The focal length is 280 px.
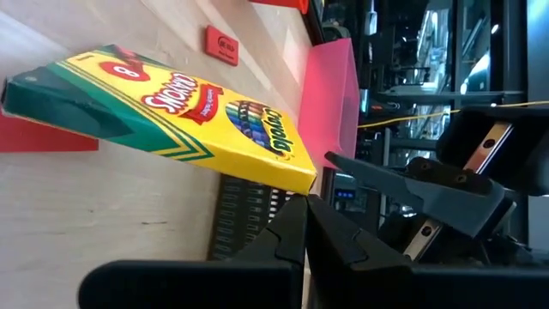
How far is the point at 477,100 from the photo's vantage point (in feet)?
10.107

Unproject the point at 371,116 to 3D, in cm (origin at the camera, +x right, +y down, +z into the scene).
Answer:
(94.9, -41.3, 277.6)

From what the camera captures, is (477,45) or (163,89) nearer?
(163,89)

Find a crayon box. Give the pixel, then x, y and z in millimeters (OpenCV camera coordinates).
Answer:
[163,112], at (-41, -16, 100)

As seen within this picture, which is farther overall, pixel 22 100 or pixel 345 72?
pixel 345 72

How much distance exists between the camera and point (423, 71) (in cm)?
332.5

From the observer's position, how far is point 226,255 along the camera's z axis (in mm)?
224

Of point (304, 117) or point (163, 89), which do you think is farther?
point (304, 117)

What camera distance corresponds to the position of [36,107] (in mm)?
85

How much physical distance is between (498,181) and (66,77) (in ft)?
0.724

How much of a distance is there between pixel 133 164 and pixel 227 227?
0.315 feet

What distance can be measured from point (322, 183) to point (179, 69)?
1.733 ft

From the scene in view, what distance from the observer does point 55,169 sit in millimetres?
122

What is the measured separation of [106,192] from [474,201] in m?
0.201

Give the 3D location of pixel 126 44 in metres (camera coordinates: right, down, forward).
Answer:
(-0.082, -0.062, 0.151)

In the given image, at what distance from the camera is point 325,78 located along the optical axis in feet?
1.484

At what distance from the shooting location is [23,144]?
0.108 meters

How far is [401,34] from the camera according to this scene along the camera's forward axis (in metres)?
3.410
